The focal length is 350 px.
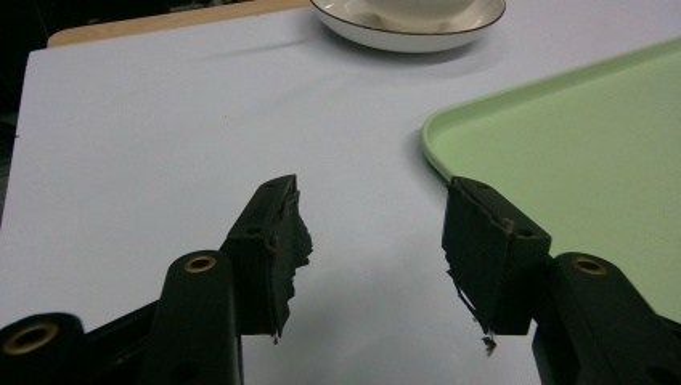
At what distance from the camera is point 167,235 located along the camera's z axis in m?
0.175

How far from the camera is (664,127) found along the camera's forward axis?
24.0 centimetres

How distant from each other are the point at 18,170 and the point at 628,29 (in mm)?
531

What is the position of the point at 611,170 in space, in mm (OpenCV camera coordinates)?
(163, -13, 209)

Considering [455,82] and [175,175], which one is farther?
[455,82]

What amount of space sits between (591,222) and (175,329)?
202 mm

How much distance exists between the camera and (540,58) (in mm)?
309

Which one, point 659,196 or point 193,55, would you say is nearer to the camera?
point 659,196

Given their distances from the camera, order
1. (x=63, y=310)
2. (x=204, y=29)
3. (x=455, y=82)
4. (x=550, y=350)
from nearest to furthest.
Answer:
1. (x=550, y=350)
2. (x=63, y=310)
3. (x=455, y=82)
4. (x=204, y=29)

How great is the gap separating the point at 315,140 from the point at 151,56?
18.1 cm

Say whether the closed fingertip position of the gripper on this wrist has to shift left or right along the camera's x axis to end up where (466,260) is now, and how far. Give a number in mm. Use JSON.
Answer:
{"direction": "right", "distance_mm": 23}

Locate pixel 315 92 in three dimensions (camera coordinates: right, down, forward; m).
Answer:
(-0.019, -0.076, 0.264)

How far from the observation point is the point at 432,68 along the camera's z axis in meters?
0.293

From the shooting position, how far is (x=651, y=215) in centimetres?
18.6

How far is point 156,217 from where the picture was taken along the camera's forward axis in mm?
182

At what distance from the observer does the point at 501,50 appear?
31.8 centimetres

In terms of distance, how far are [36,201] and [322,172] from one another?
6.17 inches

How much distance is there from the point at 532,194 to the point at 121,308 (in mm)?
211

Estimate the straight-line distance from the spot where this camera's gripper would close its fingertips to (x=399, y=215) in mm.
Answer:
76

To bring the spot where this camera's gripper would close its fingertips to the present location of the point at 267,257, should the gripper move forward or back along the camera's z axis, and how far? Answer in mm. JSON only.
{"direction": "back", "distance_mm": 39}

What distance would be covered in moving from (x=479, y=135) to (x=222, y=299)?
20.7cm

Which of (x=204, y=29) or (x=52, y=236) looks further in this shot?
(x=204, y=29)

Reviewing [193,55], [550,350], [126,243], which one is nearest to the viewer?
[550,350]

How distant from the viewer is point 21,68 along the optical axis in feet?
3.554

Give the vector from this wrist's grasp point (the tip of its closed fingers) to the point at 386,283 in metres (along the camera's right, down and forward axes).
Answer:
(0.011, 0.034, 0.047)

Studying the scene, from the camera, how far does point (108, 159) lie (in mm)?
211

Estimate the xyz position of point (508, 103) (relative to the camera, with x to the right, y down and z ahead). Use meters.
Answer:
(0.119, -0.063, 0.246)
